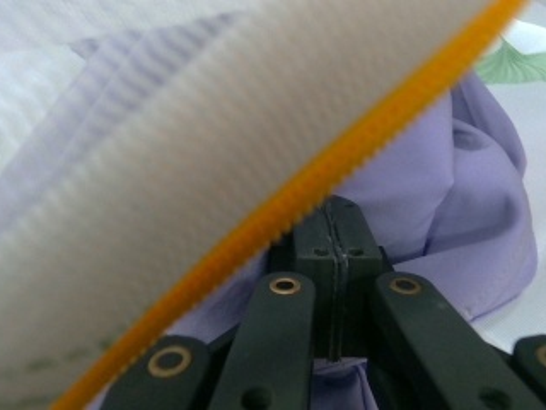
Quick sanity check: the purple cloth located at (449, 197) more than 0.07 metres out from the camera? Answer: Yep.
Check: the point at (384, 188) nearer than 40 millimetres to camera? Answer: Nope.
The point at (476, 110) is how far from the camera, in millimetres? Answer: About 133 millimetres.
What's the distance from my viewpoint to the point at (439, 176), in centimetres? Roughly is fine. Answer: About 10 centimetres.
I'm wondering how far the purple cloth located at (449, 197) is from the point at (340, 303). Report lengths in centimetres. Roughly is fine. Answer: About 5 centimetres.
